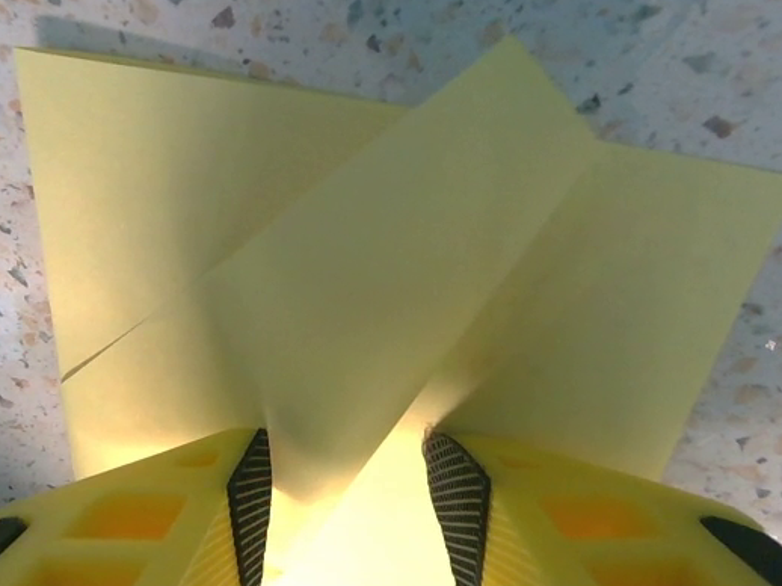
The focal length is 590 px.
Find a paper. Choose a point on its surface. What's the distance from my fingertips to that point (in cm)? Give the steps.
Where the fingertips would meet: at (359, 459), depth ≈ 9.3 cm
Paper: at (320, 268), depth ≈ 8.1 cm
Forward = object depth − fingertip depth = 8.1 − 9.3 = -1.2 cm
Right of the fingertips ≈ -0.6 cm
Down from the fingertips ≈ -3.1 cm
Total distance = √(forward² + right² + down²) = √((-1.2)² + (-0.6)² + (-3.1)²) = 3.4 cm
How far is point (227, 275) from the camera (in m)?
0.09
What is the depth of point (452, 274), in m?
0.08
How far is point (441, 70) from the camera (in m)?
0.07
